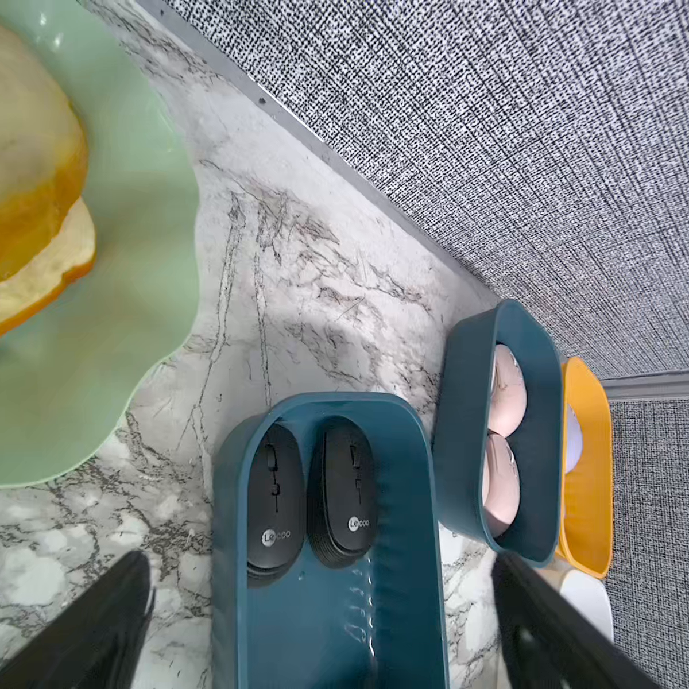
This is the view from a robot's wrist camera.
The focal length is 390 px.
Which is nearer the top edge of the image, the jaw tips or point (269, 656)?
The jaw tips
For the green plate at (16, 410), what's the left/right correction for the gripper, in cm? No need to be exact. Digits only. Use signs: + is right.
-13
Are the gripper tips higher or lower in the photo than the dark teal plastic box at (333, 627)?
Higher
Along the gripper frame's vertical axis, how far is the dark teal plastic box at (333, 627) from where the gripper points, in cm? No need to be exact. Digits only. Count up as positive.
-21
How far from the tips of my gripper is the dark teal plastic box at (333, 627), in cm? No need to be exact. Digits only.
24
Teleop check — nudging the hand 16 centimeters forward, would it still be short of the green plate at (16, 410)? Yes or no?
No
